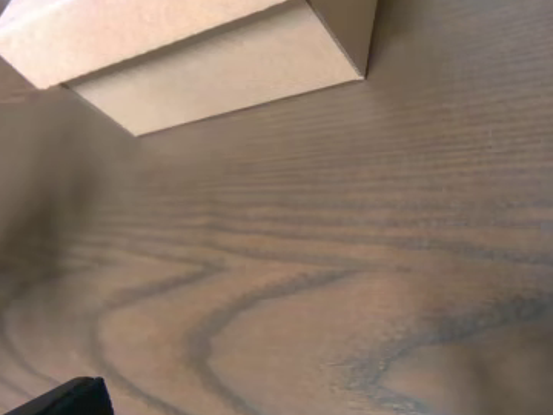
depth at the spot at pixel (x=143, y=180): 35.6 cm
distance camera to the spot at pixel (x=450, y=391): 17.3 cm
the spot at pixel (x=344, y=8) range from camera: 26.2 cm
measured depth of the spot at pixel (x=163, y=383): 25.8 cm
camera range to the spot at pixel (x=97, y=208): 37.5 cm
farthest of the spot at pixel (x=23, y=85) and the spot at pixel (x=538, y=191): the spot at pixel (x=23, y=85)
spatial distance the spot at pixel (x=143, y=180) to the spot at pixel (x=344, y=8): 17.9 cm
